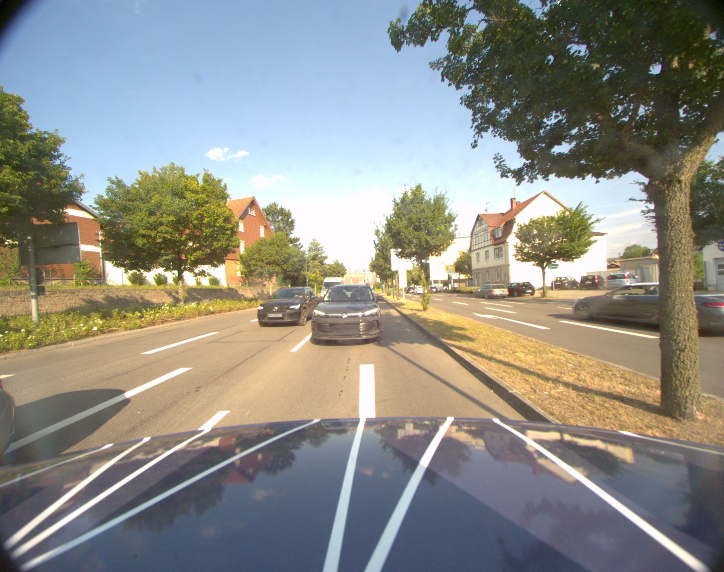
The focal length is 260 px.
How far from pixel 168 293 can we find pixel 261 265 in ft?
25.8

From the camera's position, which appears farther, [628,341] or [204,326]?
[204,326]

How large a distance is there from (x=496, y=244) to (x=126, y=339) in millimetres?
37398

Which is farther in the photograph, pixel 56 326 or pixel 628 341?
pixel 56 326

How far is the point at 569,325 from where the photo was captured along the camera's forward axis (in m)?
9.39

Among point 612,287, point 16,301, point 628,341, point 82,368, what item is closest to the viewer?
point 82,368

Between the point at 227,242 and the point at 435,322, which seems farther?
the point at 227,242

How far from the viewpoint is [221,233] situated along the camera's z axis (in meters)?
17.1

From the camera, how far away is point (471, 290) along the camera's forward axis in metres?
35.9

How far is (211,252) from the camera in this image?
1641 cm

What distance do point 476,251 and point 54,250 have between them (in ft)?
144

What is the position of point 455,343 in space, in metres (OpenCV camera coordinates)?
(2.39, 1.46, 6.51)

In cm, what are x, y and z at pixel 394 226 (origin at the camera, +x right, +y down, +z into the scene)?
(153, -273, 1183)

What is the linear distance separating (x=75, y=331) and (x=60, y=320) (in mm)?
1714

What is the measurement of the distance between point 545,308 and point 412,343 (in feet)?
39.3

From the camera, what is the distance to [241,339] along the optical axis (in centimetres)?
881

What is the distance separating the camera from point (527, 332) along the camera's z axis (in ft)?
27.0

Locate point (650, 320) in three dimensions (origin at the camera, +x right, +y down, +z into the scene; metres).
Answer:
(8.23, 0.97, 7.27)

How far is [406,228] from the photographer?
1171 cm

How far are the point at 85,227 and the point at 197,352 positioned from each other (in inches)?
864

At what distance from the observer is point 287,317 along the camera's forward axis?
9972 millimetres

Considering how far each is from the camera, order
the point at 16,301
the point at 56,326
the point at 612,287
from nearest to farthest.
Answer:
the point at 56,326 → the point at 16,301 → the point at 612,287

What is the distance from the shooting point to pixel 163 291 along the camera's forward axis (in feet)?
71.3
